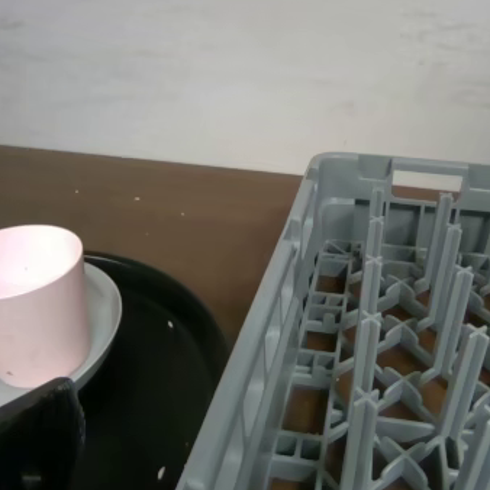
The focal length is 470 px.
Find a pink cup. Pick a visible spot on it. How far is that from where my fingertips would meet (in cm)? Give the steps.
Where the fingertips would meet: pixel (302, 404), depth ≈ 9.5 cm
Pink cup: pixel (12, 276), depth ≈ 30.3 cm
Forward = object depth - fingertip depth = 30.3 - 9.5 = 20.8 cm
Right of the fingertips ≈ -18.8 cm
Down from the fingertips ≈ -0.6 cm
Total distance = sqrt(forward^2 + right^2 + down^2) = sqrt(20.8^2 + (-18.8)^2 + (-0.6)^2) = 28.0 cm
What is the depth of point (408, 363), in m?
0.34
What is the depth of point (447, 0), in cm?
52.8
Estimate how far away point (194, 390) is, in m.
0.31
